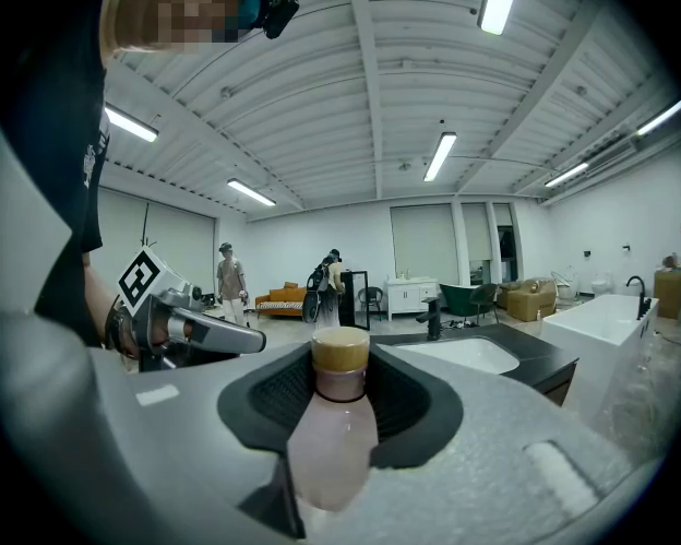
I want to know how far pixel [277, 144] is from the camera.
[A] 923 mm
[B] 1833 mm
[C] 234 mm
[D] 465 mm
[B]
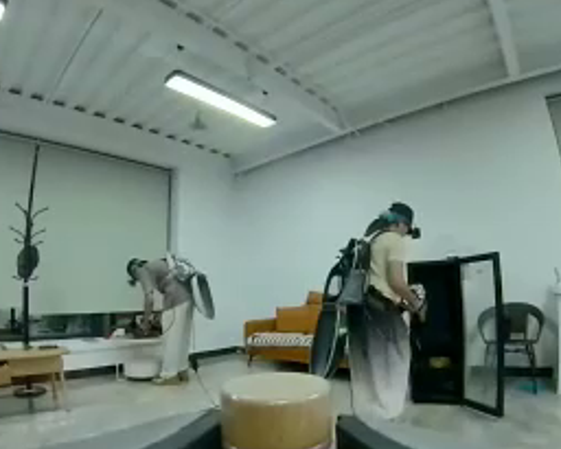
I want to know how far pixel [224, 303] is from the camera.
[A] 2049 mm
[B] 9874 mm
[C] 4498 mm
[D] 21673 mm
[C]
